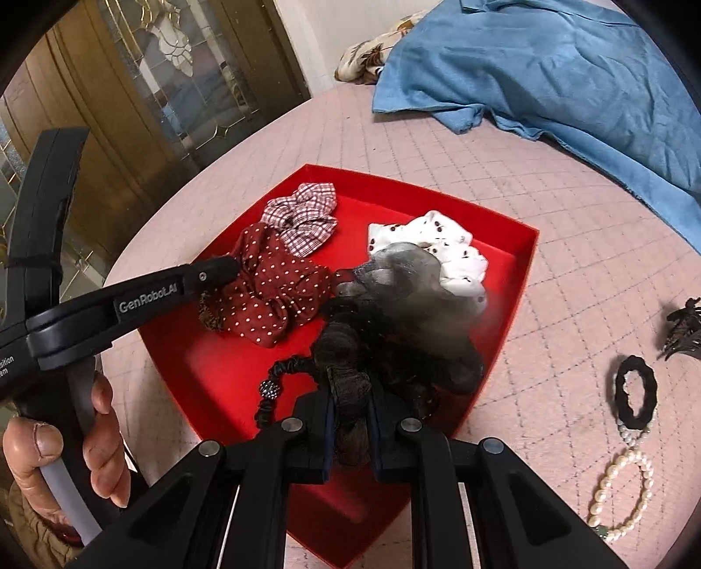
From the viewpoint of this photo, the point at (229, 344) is 7.6 inches away.
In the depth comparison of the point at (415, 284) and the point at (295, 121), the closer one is the point at (415, 284).
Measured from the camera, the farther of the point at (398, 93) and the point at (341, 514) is the point at (398, 93).
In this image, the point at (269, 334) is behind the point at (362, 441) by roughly 2.4 inches.
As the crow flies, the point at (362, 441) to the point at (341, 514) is 2.2 inches.
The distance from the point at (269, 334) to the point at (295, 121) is 20.4 inches.
